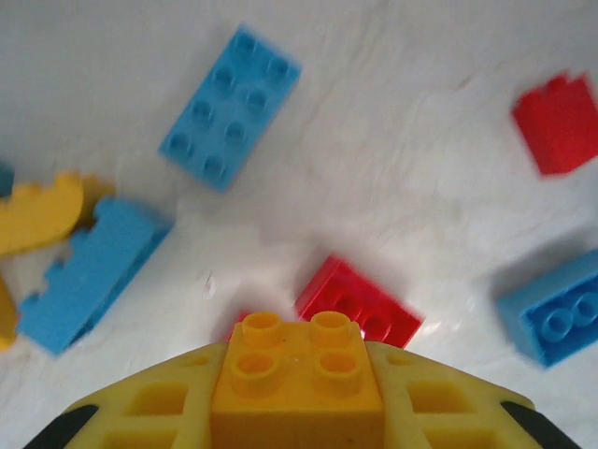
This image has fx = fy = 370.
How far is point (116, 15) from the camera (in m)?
0.16
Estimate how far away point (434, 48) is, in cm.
17.8
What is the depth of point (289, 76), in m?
0.15
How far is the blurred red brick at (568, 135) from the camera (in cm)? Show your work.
Real size ≈ 4.3 cm
Opposite edges: (543, 84), (582, 164)
Size in the image = √((582 - 543)² + (164 - 84)²) = 89 px
Depth = focal length · real size / size in the image = 370 · 4.3 / 89 = 17.9 cm
